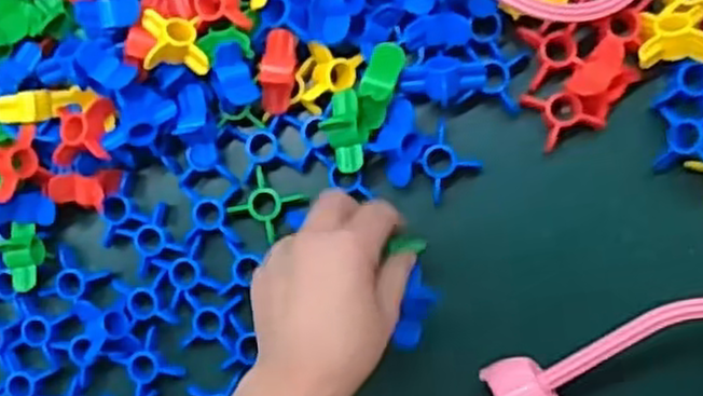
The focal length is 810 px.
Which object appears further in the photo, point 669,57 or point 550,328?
point 550,328

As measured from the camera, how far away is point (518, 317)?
1.943ft

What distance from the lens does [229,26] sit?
0.54 metres

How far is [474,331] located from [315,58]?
0.23m

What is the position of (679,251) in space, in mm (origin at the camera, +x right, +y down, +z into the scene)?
(216, 36, 561)

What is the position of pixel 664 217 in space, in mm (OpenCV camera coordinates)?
(206, 13, 561)

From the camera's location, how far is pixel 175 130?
1.781ft

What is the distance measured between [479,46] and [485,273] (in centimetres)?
15.8

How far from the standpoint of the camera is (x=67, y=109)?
1.794 feet

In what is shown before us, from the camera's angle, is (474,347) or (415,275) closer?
(415,275)

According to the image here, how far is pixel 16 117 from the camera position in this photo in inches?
21.61

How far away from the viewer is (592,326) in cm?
58.6

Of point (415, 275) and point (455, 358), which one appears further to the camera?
point (455, 358)

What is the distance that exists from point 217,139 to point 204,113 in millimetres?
26

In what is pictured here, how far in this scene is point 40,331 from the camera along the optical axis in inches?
22.42

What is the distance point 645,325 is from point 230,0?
33.1cm

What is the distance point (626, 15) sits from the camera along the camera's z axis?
21.75 inches

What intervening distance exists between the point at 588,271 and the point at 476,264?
7.5 cm

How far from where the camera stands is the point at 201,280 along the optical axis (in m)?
0.56

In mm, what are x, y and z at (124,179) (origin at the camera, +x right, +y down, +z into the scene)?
(-162, -13, 568)

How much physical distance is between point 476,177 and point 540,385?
5.80 inches
